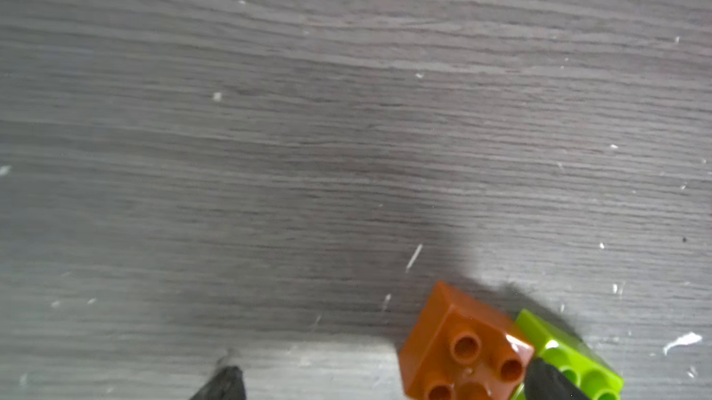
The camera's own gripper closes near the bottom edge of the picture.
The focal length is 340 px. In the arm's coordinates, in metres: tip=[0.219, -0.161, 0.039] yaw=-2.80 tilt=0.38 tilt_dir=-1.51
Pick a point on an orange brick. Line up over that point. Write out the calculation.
Orange brick: pixel (462, 356)
Spot straight below the gripper: (372, 338)
Offset right in the image ≈ 0.024 m
Offset up in the image ≈ 0.005 m (as if seen from straight overhead; perspective puts the point's pixel below the landing spot)
Image right, in the arm's axes = (cos(yaw), sin(yaw)) = (cos(-2.80), sin(-2.80)) = (-0.942, -0.335)
Image up, in the arm's axes = (-sin(yaw), cos(yaw)) = (0.335, -0.942)
Move = offset right * image right + offset up * image up = 0.024 * (-0.942, -0.335) + 0.005 * (0.335, -0.942) = (-0.021, -0.013) m
Target = tip + move = (0.219, -0.161) + (-0.021, -0.013) = (0.198, -0.174) m
Length of the move = sqrt((-0.021)^2 + (-0.013)^2) = 0.025 m
Already lined up (within 0.02 m)? 0.025 >= 0.02, so no
